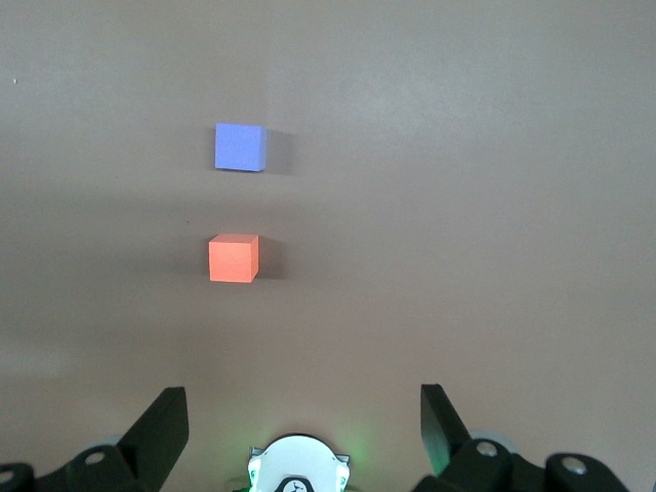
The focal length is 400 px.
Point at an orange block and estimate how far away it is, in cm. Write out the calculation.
Position in the image: (233, 251)
Opposite edges: (234, 234), (234, 281)
Apparent size = 281 - 234 = 47 px
Real size ≈ 7.2 cm
Depth = focal length · real size / apparent size = 400 · 7.2 / 47 = 61.3 cm
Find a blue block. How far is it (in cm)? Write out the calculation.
Position in the image: (240, 142)
Opposite edges: (239, 169), (242, 125)
Apparent size = √((242 - 239)² + (169 - 125)²) = 44 px
Real size ≈ 5.8 cm
Depth = focal length · real size / apparent size = 400 · 5.8 / 44 = 52.7 cm
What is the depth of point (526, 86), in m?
0.57
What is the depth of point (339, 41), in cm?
55.9
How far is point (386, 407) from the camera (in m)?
0.72
